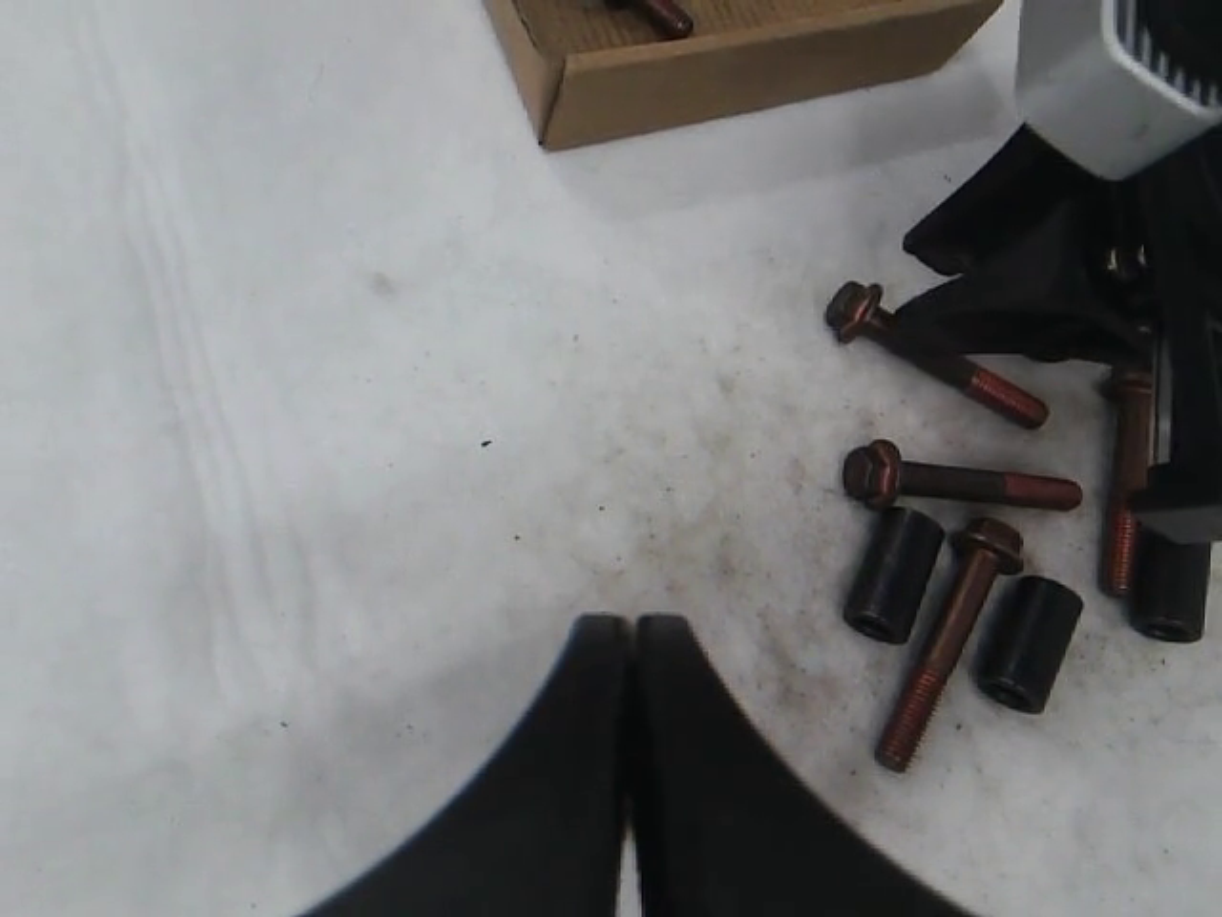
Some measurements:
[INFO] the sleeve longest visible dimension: 3.6 cm.
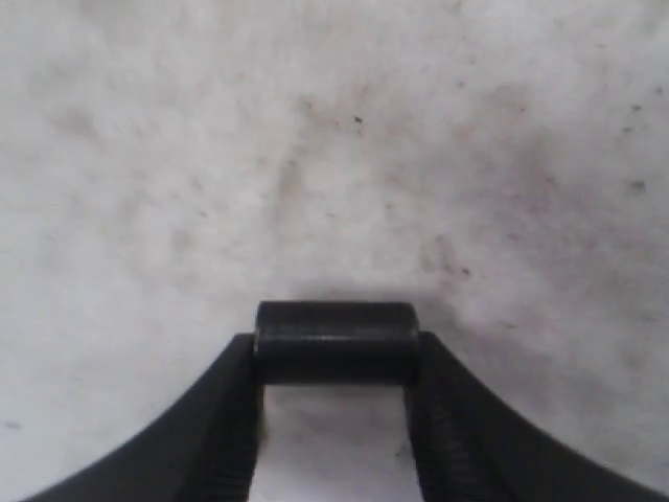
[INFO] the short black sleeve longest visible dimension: 3.4 cm.
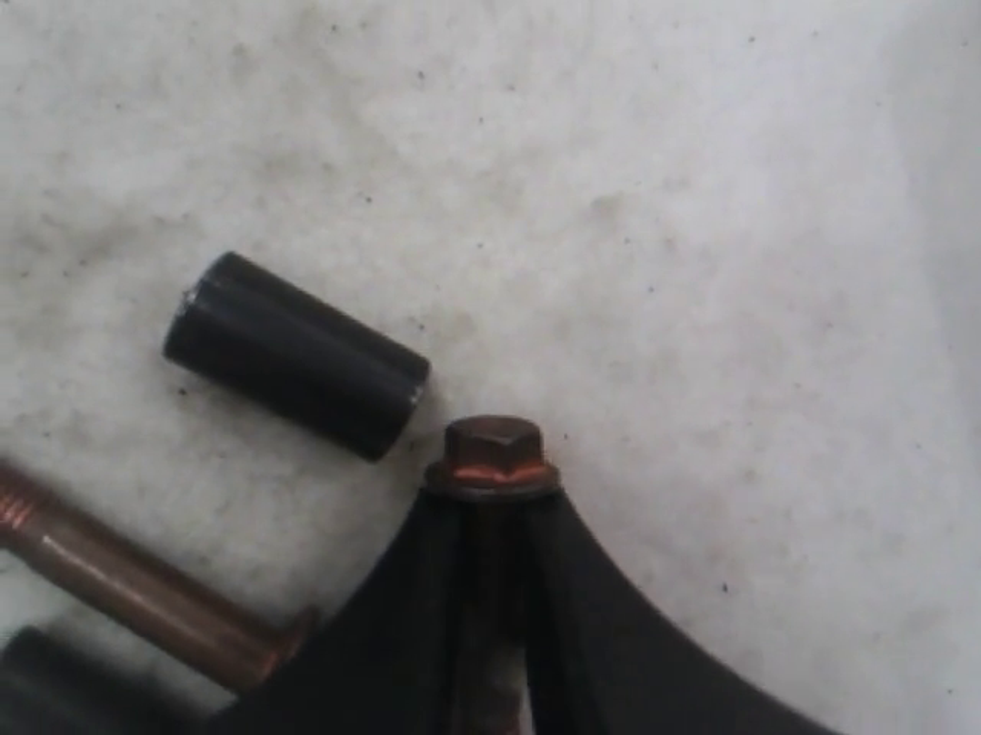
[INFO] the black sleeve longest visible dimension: 3.3 cm.
